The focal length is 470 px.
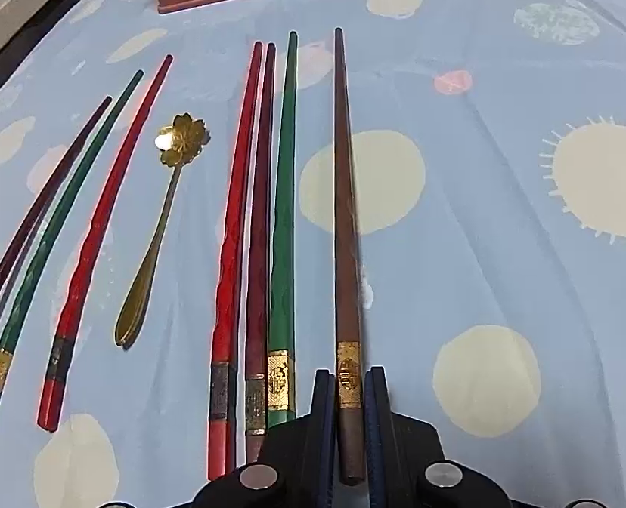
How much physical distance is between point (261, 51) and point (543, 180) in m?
0.180

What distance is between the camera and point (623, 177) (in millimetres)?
155

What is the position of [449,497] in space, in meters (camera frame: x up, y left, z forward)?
(-0.040, -0.022, 0.067)

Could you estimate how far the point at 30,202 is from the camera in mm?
244

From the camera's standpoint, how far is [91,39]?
362 mm

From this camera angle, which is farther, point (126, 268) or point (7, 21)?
point (7, 21)

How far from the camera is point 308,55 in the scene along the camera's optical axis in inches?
9.66

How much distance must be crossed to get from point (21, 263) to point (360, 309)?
0.184 meters

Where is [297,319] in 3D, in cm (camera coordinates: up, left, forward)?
(-2.2, 0.5, 15.7)

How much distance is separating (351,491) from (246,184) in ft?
0.430

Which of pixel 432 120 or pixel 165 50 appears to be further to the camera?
pixel 165 50

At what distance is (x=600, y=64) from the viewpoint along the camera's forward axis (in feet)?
0.631

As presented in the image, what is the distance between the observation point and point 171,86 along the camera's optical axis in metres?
0.265

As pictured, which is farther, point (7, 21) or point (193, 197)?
point (7, 21)

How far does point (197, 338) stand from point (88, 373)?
5.0cm

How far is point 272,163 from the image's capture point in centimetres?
20.3

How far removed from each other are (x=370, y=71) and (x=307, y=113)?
0.042 meters

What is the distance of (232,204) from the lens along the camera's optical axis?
193 mm

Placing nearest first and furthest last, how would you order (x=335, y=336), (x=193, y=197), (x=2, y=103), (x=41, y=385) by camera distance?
1. (x=335, y=336)
2. (x=41, y=385)
3. (x=193, y=197)
4. (x=2, y=103)

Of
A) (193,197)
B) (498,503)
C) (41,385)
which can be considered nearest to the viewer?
(498,503)

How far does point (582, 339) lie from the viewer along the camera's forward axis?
0.416 ft

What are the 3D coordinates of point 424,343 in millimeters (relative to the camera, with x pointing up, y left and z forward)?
(-28, -35, 141)

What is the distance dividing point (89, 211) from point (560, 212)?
0.705 ft
